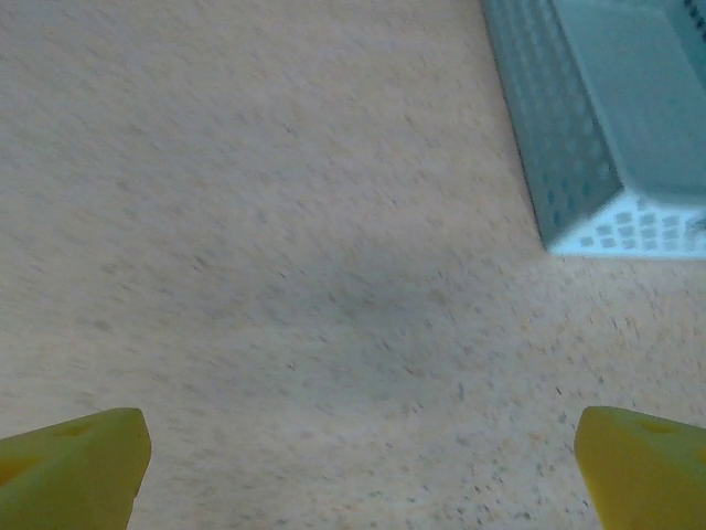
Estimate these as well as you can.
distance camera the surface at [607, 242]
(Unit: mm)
256 mm

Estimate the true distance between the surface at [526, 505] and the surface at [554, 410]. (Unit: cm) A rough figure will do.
5 cm

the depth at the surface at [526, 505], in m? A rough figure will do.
0.21 m

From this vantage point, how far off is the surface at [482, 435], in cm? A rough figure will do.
22 cm

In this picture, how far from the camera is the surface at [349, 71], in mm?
321 mm

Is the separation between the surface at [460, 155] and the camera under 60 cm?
Yes

